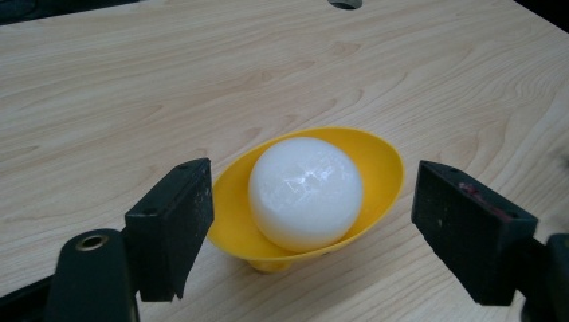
Measured across, the white ball comes to 6 centimetres.
